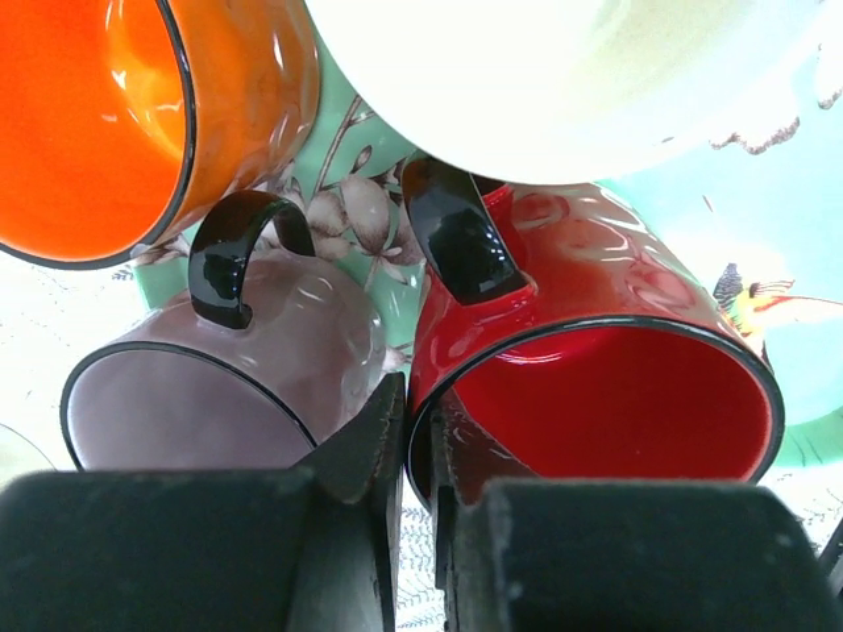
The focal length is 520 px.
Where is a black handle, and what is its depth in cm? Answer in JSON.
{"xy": [239, 217], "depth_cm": 13.5}
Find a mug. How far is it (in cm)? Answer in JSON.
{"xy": [574, 358], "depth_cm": 18.2}
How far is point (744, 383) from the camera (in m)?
0.126
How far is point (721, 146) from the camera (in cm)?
16.8
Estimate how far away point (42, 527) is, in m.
0.031
